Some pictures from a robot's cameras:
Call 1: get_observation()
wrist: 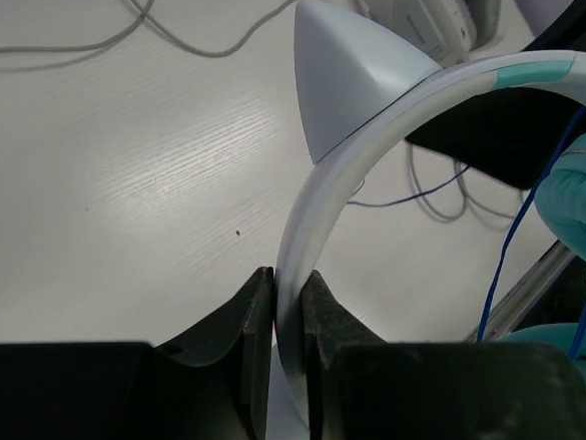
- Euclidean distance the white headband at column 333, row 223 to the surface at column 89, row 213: 29.6 cm.
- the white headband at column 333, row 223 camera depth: 11.8 cm.
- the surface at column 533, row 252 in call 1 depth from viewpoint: 54.3 cm.
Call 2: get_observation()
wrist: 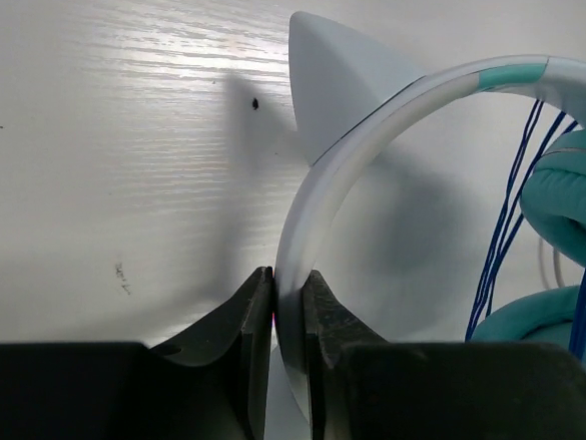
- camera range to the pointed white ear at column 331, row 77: 12.1 cm.
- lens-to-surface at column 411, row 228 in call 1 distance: 47.2 cm.
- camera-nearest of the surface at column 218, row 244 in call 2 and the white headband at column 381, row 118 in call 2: The white headband at column 381, row 118 in call 2.
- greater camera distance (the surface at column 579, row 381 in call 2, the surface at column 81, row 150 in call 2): The surface at column 81, row 150 in call 2.
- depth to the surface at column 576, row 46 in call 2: 26.9 cm.
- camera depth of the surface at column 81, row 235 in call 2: 14.7 cm.
